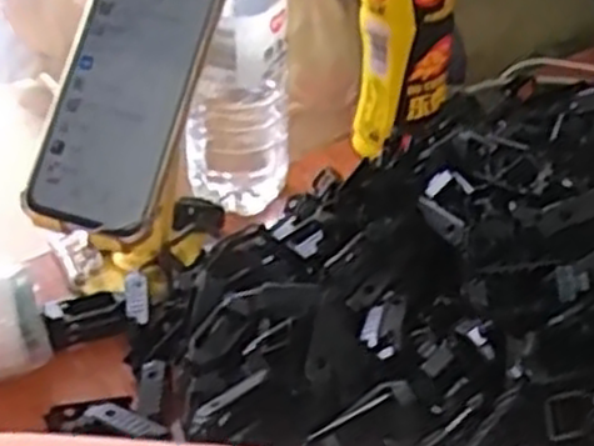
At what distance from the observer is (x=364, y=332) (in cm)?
43.9

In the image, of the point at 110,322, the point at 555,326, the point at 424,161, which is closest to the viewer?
the point at 555,326

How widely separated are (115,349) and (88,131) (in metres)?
0.125

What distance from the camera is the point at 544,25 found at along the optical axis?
91.4 cm

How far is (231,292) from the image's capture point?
50.9cm

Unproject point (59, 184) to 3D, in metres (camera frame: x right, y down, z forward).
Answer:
(-0.135, -0.022, 0.537)

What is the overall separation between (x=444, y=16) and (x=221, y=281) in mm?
248

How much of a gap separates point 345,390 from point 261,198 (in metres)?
0.254

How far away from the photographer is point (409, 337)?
1.361 feet

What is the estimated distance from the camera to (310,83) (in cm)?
79.8

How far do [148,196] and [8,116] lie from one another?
2.104 ft

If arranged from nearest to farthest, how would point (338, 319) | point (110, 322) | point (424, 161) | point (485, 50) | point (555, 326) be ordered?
1. point (555, 326)
2. point (338, 319)
3. point (424, 161)
4. point (110, 322)
5. point (485, 50)

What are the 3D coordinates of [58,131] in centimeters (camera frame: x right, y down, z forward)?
(-13.8, -5.3, 54.2)

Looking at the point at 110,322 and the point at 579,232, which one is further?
the point at 110,322

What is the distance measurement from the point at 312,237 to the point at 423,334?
0.416ft

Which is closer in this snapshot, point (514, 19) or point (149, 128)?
point (149, 128)

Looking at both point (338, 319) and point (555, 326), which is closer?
point (555, 326)

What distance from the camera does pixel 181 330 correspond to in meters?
0.517

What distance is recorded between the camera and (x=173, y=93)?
20.39 inches

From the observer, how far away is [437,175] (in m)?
0.485

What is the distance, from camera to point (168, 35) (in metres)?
0.524

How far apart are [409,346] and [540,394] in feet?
0.219

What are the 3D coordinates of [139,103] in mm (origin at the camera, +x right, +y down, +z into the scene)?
(-88, -67, 521)
